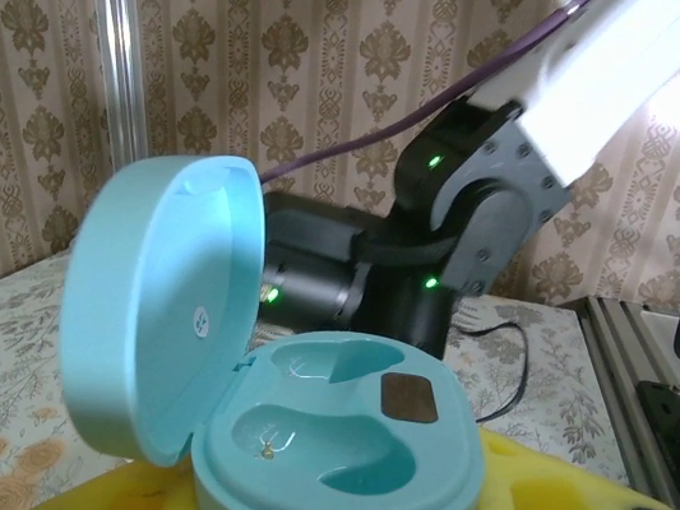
Range to the spot at <351, 256>? Round it. Reply in plain English.

The spot at <351, 256> lies at roughly 25cm from the camera.

Between the spot at <577, 50> and the spot at <268, 376>, what's the distance? Round it. Reply in plain English.

The estimated distance from the spot at <268, 376> to the spot at <577, 50> is 22cm.

Which is nearest the camera out of the spot at <600, 342> and the spot at <73, 33>? Reply in plain English.

Measured from the camera, the closer of the spot at <600, 342> and the spot at <73, 33> is the spot at <600, 342>.

How far is the spot at <73, 33> to the spot at <351, 256>? Round it. Reply in plain English.

The distance from the spot at <73, 33> to the spot at <351, 256> is 65cm.

